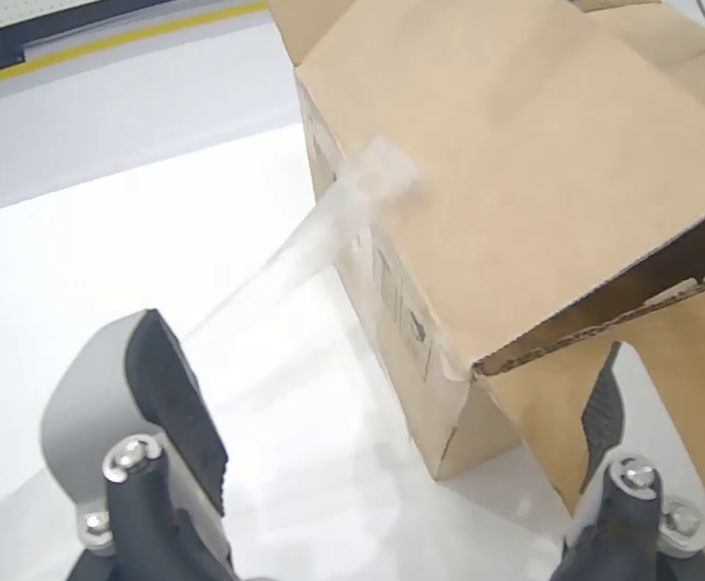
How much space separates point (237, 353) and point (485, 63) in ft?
0.862

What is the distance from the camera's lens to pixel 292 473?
29.8 centimetres

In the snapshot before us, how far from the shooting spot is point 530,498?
274mm

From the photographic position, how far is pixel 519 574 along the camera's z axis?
248 millimetres

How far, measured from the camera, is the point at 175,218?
1.490 feet

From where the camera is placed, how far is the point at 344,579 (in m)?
0.256

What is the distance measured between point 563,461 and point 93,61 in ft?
7.617

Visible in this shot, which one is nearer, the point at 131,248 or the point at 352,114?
the point at 352,114

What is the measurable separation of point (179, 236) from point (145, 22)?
211.6cm

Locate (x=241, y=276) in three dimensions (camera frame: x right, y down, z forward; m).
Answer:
(-0.097, -0.013, 0.406)

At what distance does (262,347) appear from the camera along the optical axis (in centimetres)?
35.9

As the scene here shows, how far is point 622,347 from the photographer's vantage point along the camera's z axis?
116mm

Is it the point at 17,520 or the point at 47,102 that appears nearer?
the point at 17,520

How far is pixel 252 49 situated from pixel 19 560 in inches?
79.58

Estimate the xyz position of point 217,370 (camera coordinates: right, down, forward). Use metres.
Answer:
(-0.104, 0.062, 0.348)

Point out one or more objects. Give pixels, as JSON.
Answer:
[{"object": "clear tape strip", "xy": [302, 273]}]

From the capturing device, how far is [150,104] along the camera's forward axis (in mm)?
1732
